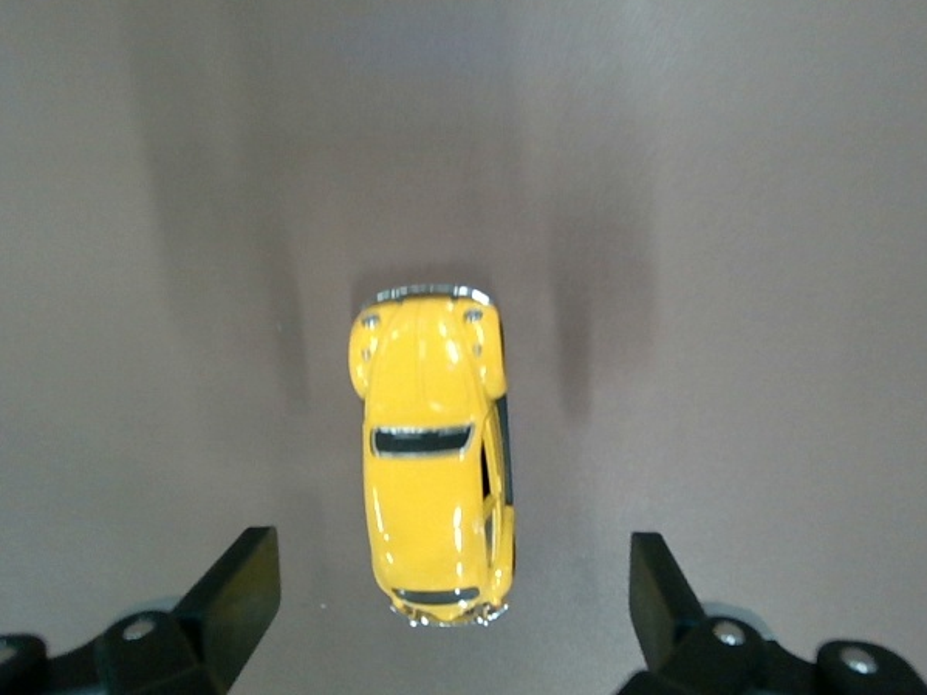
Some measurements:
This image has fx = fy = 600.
Question: how far the yellow beetle car from gripper fingers
Report lengths in cm. Return JSON.
Answer: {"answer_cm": 5.3}

